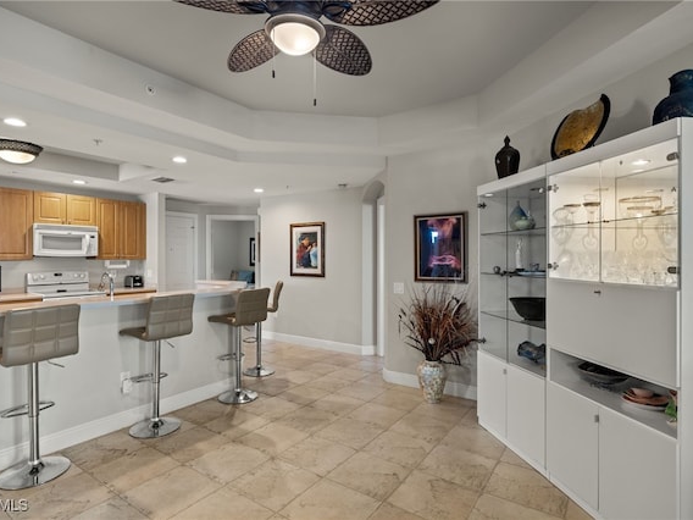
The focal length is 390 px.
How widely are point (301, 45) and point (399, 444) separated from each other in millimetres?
2809

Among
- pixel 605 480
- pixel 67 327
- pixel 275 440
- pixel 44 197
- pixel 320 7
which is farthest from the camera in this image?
pixel 44 197

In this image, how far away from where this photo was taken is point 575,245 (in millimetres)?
2576

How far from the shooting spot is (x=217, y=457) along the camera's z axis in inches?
111

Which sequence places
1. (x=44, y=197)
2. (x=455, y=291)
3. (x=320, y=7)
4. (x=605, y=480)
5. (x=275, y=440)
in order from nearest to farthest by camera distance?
1. (x=320, y=7)
2. (x=605, y=480)
3. (x=275, y=440)
4. (x=455, y=291)
5. (x=44, y=197)

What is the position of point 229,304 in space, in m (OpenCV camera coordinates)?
(-1.29, 0.49, 4.32)

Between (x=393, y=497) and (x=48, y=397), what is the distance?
258cm

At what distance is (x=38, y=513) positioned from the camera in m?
2.17

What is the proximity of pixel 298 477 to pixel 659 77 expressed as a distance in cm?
333

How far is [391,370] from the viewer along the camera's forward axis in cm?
459

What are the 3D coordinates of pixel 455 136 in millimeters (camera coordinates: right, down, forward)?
(1058, -1206, 3868)

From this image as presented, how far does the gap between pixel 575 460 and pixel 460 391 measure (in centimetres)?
178

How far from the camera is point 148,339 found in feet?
10.4

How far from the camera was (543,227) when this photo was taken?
9.69ft

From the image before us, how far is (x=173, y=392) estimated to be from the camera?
3742mm

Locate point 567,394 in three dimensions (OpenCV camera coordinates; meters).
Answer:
(1.35, 0.82, 2.45)

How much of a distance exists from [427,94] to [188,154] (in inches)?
95.4

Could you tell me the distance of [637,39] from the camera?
2.19m

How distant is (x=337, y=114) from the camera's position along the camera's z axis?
3995mm

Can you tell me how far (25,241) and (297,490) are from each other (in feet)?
16.6

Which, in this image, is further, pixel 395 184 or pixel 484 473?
pixel 395 184

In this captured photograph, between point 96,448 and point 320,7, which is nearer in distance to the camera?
point 320,7

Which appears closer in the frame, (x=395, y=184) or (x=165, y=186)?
(x=395, y=184)
